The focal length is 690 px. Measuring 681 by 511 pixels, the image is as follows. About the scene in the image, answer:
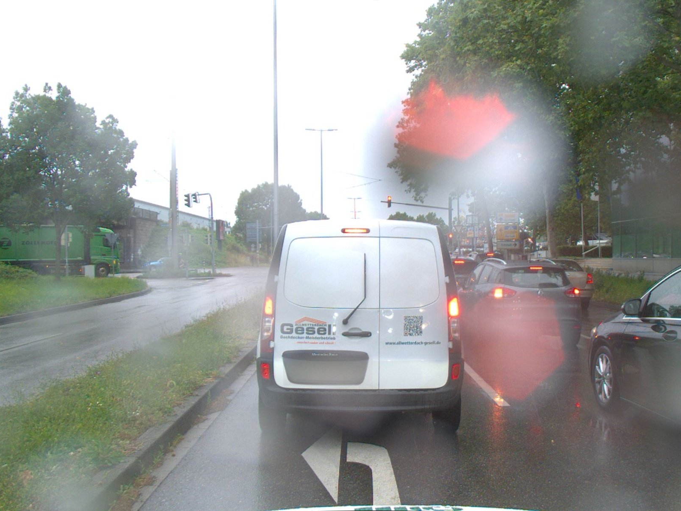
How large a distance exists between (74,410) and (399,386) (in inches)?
108

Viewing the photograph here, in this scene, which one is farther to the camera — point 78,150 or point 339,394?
point 78,150

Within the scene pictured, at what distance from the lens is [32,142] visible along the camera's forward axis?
3059 centimetres

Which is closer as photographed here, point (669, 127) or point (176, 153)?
point (669, 127)

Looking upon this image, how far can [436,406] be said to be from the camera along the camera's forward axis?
5.40m

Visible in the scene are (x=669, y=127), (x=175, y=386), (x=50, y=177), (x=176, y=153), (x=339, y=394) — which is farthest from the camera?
(x=176, y=153)

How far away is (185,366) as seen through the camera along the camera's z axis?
7602 mm

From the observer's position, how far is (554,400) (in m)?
11.1

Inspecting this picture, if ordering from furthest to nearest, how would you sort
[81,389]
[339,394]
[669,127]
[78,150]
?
[78,150], [669,127], [81,389], [339,394]

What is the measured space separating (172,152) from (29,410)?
4924 cm

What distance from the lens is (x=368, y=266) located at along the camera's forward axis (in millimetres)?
5478

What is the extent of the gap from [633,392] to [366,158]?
3.31m

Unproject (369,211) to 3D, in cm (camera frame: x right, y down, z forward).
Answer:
(23, -33, 548)

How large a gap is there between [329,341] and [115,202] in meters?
28.2

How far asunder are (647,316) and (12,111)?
32.4 meters

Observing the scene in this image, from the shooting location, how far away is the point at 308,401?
17.7 ft

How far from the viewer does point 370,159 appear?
5.43 m

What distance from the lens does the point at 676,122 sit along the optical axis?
17.5 m

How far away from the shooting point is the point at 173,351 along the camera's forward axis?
28.5ft

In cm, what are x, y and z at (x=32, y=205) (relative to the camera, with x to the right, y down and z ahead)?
(-1423, -218, 3253)

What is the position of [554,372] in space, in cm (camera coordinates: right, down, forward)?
(352, 184, 1113)

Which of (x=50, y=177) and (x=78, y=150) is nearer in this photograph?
(x=78, y=150)

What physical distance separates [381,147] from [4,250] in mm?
50381
